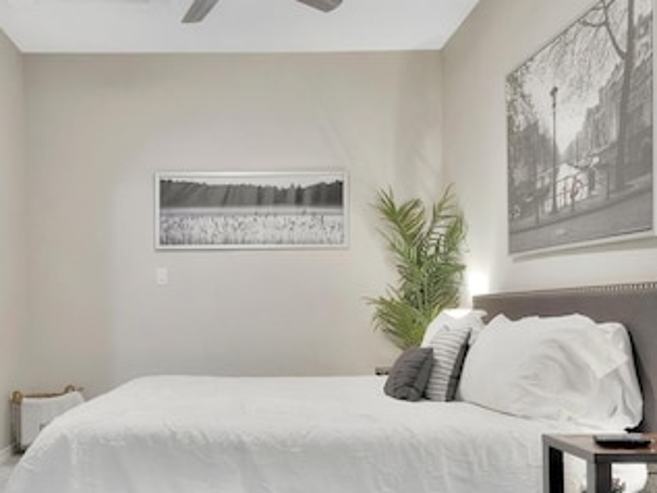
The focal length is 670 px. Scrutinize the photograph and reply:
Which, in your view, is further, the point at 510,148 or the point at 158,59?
the point at 158,59

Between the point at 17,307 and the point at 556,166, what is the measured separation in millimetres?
3468

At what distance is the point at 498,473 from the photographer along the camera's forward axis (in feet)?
7.03

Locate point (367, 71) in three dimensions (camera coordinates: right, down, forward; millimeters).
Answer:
(256, -1251, 5049)

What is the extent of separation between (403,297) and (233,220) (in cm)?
132

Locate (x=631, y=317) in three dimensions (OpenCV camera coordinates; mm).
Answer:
(1072, 267, 2557)

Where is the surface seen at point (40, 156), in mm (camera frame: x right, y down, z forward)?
(-2119, -664, 4747)

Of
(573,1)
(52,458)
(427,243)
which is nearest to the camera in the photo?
(52,458)

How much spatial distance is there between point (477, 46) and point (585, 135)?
61.8 inches

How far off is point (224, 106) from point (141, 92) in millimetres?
613

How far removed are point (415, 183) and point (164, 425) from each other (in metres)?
3.29

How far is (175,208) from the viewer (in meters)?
4.79

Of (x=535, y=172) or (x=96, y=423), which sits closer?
(x=96, y=423)

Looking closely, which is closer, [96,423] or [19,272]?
[96,423]

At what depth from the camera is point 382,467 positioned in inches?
83.9

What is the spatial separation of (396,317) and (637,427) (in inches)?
93.0

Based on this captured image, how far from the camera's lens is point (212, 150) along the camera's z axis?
4869 mm

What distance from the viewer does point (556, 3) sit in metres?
3.42

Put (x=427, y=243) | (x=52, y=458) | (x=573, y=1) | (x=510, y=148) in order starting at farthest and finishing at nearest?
(x=427, y=243), (x=510, y=148), (x=573, y=1), (x=52, y=458)

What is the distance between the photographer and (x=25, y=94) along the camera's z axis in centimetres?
475

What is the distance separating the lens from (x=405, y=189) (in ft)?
16.4

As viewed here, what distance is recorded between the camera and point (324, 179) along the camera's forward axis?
4935 mm

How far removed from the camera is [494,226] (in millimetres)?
4096
